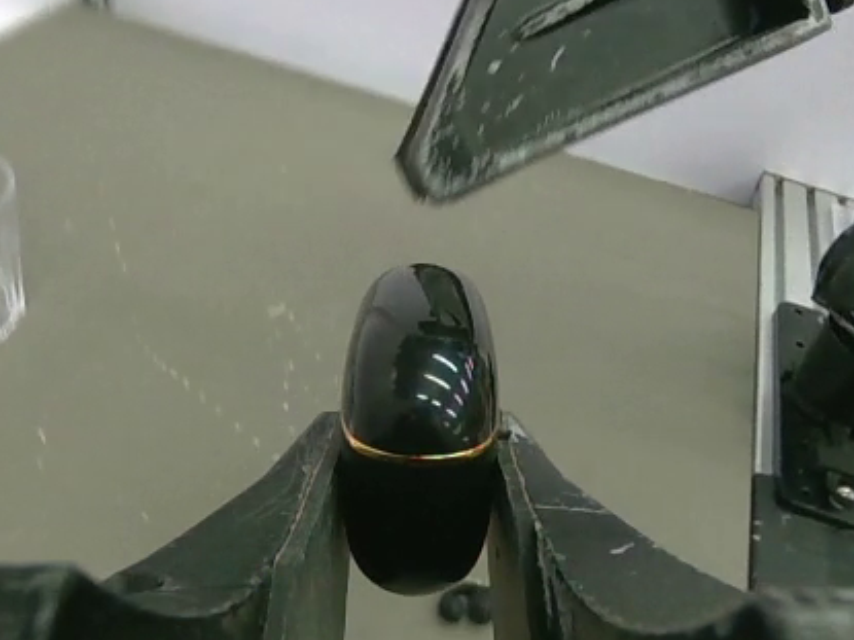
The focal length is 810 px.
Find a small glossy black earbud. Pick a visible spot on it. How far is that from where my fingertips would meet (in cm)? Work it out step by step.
Where the fingertips would meet: at (418, 434), depth ~ 14.9 cm
Small glossy black earbud: at (418, 468), depth ~ 10.8 cm
Forward = object depth - fingertip depth = 10.8 - 14.9 = -4.1 cm
Right of the fingertips ~ 0.0 cm
Down from the fingertips ~ -0.1 cm
Total distance = sqrt(forward**2 + right**2 + down**2) = sqrt((-4.1)**2 + 0.0**2 + (-0.1)**2) = 4.1 cm
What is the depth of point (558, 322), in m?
0.558
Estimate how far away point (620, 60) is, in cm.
15.8
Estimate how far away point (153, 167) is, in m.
0.621
